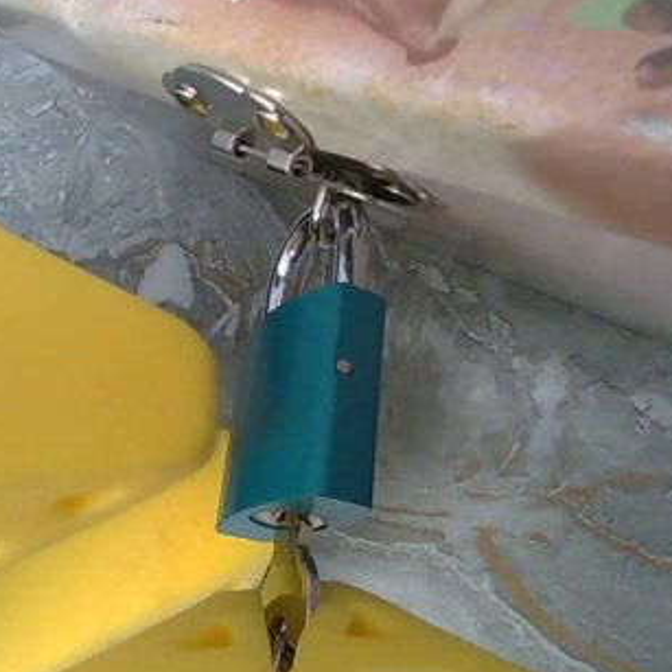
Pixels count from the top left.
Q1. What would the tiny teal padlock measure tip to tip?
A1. 37 mm

